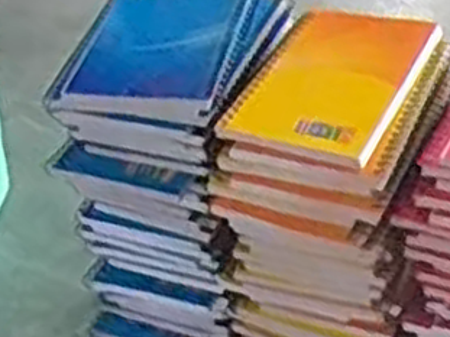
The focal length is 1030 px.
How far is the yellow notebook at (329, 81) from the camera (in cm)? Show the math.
Opposite edges: (217, 137), (441, 30)
Physical size ~ 13.4 cm
Size in pixels = sqrt((441 - 217)**2 + (137 - 30)**2) = 248 px
Distance from the camera = focal length * physical size / size in pixels = 1030 * 13.4 / 248 = 55.7 cm
